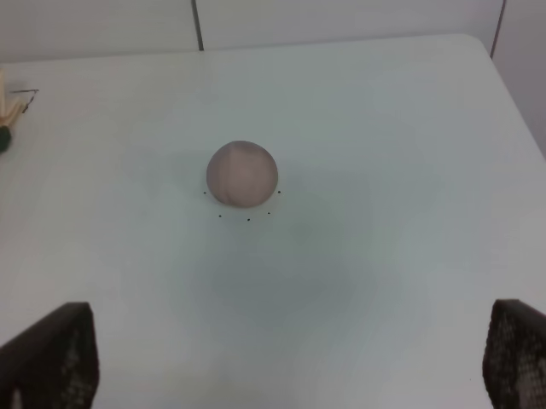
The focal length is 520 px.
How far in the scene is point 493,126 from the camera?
56.9cm

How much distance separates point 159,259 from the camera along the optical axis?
46.6 cm

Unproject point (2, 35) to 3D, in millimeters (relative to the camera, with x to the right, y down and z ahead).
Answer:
(-359, -224, 690)

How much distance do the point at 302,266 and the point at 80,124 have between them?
12.60 inches

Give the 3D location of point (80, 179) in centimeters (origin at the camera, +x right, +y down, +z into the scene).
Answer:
(-20.0, -2.7, 53.8)

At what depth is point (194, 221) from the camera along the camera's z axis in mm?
494

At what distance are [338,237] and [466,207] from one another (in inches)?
4.99

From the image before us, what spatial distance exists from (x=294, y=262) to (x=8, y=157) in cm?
33.8

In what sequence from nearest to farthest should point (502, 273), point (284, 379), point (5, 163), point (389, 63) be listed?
point (284, 379), point (502, 273), point (5, 163), point (389, 63)

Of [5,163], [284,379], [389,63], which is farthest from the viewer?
[389,63]

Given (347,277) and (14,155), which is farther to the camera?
(14,155)

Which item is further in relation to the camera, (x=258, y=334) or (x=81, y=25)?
(x=81, y=25)

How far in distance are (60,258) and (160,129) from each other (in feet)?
0.615

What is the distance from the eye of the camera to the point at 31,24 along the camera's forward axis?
0.679 meters

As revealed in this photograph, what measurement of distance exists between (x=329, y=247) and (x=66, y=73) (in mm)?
427

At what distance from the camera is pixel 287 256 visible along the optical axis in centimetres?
46.2

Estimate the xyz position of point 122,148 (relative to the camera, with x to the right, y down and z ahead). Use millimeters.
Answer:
(-166, -62, 568)

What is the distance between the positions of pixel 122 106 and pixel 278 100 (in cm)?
18.5

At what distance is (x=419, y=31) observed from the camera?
2.293 feet

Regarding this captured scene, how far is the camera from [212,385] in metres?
0.385

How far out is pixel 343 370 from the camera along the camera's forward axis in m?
0.389

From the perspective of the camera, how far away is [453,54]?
663 mm

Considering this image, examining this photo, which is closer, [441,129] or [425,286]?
[425,286]
